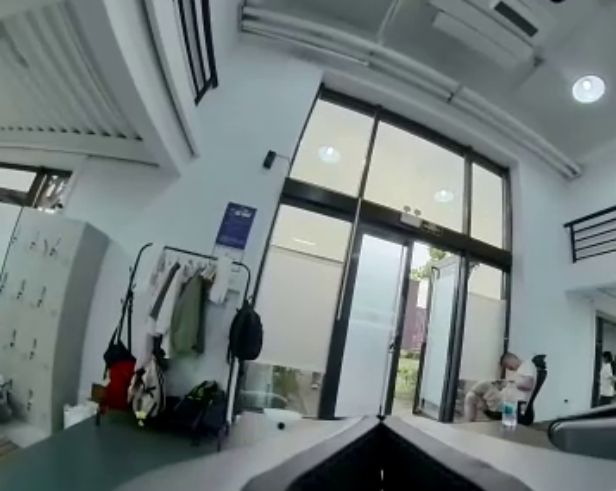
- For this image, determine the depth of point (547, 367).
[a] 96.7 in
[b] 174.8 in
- [a] 96.7 in
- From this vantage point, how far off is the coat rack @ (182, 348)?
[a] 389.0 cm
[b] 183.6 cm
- [b] 183.6 cm
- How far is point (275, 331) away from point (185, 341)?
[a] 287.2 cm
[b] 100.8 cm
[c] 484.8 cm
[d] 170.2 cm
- [b] 100.8 cm
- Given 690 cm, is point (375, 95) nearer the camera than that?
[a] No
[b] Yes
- [b] Yes
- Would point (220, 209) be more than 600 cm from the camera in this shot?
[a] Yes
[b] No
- [b] No
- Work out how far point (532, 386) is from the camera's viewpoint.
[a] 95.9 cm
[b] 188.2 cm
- [b] 188.2 cm
